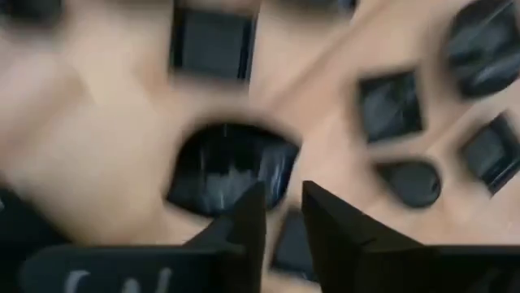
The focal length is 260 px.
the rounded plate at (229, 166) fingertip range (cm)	9.8
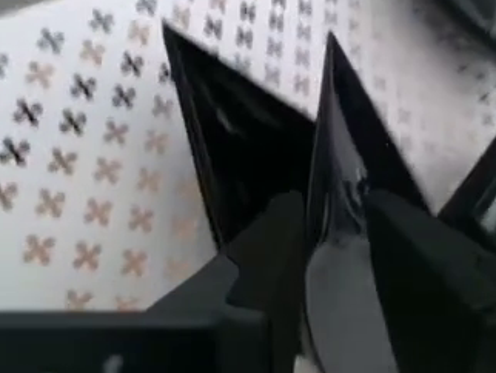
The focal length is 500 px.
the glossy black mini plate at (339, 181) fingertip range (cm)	0.8
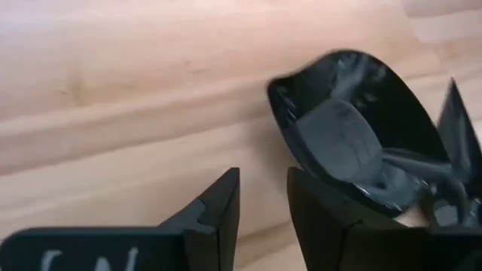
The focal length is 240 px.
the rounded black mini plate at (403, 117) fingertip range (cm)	8.4
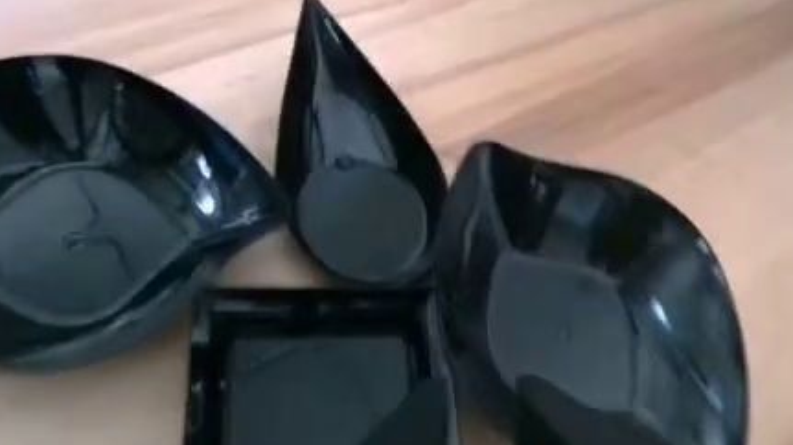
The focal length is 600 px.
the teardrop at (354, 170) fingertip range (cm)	10.0
